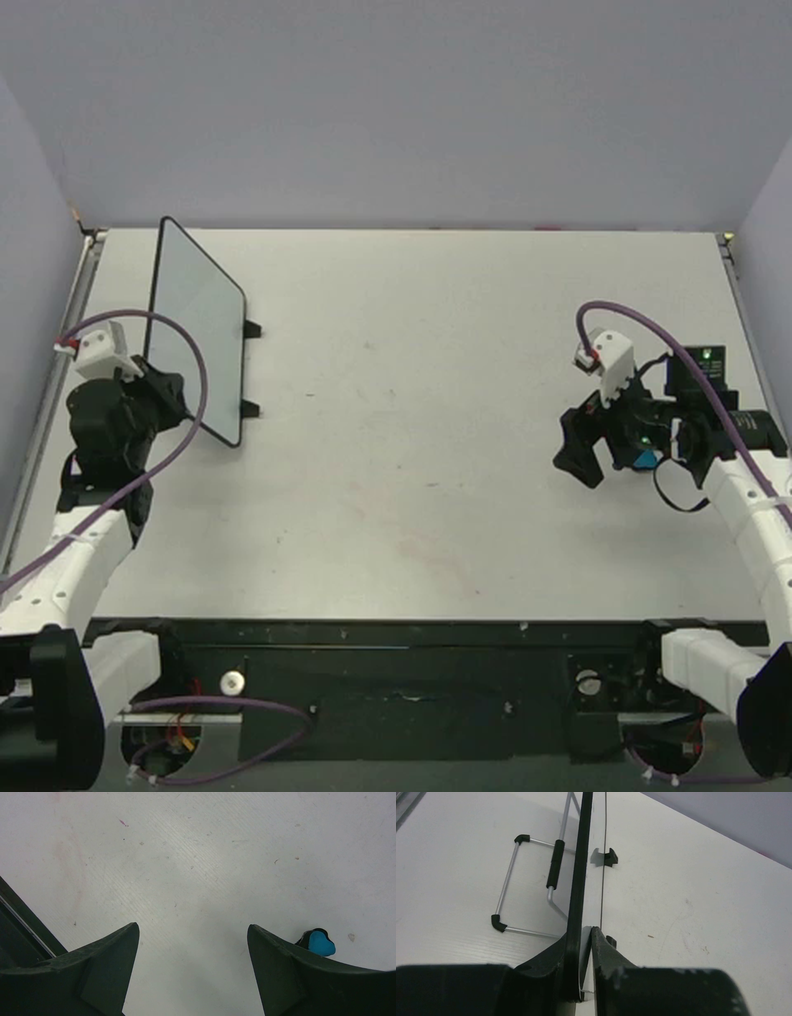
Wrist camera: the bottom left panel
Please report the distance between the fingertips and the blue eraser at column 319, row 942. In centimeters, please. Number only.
19
